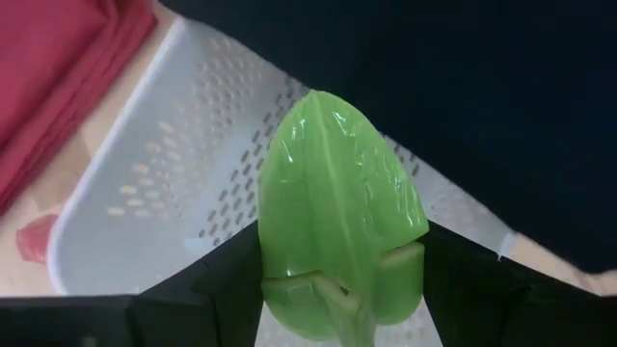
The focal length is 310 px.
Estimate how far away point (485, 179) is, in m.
0.12
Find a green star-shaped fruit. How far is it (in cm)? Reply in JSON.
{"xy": [336, 217], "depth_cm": 8.4}
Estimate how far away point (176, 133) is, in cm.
15.5
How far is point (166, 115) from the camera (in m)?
0.14
